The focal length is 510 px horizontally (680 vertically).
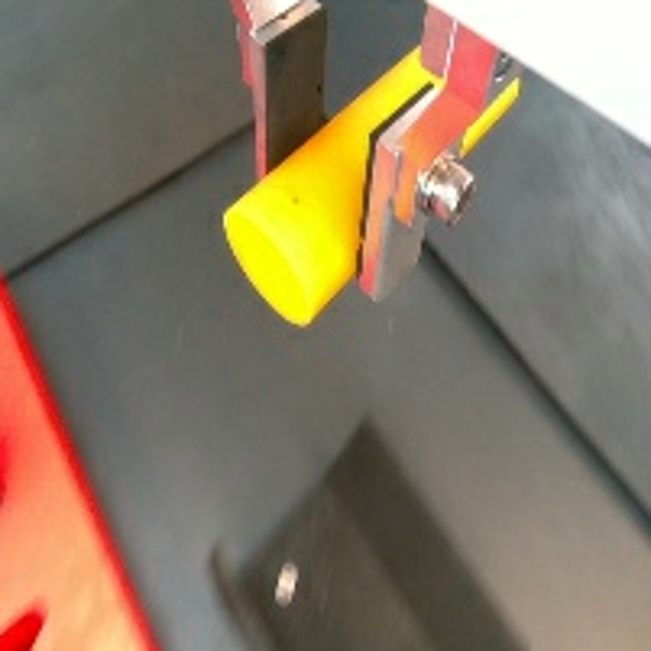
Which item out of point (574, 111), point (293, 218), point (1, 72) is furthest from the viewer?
point (574, 111)

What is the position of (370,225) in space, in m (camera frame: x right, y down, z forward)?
(0.011, -0.019, 0.127)

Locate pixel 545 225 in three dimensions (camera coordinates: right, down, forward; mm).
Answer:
(146, -50, 342)

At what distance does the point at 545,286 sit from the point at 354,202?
24.3cm

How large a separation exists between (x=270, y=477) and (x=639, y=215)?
0.257 meters

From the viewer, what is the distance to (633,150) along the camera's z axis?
1.053 feet

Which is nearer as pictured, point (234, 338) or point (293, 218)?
point (293, 218)

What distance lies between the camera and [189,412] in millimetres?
313

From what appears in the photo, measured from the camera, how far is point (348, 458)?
29.2 centimetres

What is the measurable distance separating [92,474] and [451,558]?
20.4 centimetres

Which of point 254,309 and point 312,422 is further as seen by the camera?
point 254,309

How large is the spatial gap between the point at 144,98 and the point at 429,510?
0.281 m

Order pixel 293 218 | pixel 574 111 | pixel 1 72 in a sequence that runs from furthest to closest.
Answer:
pixel 574 111, pixel 1 72, pixel 293 218

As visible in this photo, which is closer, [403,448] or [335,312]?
[403,448]

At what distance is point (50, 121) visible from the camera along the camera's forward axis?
0.323 m

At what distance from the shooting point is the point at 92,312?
33.0 centimetres

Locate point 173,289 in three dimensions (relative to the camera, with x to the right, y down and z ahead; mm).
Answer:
(-105, -18, 344)

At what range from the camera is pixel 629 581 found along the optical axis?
12.18 inches

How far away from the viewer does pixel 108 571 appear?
226 millimetres

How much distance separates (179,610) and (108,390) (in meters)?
0.110

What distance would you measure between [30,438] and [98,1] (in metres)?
0.221

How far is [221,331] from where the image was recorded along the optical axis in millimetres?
338

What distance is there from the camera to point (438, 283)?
1.233ft
